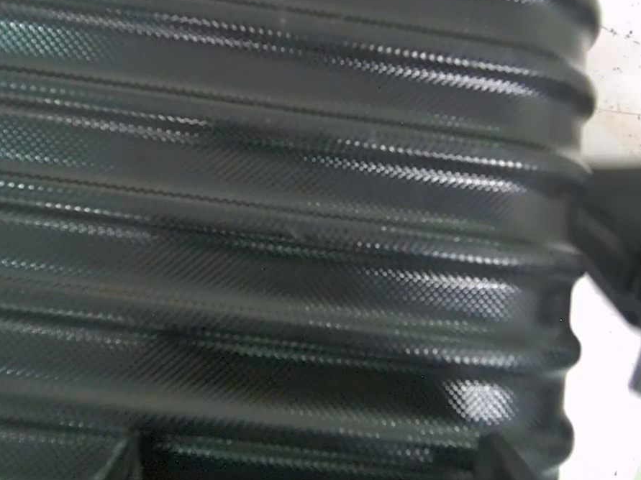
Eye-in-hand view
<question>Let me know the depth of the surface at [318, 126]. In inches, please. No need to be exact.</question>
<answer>4 in</answer>
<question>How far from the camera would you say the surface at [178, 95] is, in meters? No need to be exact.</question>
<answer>0.10 m</answer>
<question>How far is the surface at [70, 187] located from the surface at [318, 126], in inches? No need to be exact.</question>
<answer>2 in</answer>
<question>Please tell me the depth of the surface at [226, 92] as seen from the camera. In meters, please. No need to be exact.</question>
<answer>0.10 m</answer>
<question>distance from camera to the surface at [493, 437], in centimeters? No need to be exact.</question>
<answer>9 cm</answer>
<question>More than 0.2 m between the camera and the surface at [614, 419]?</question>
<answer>yes</answer>
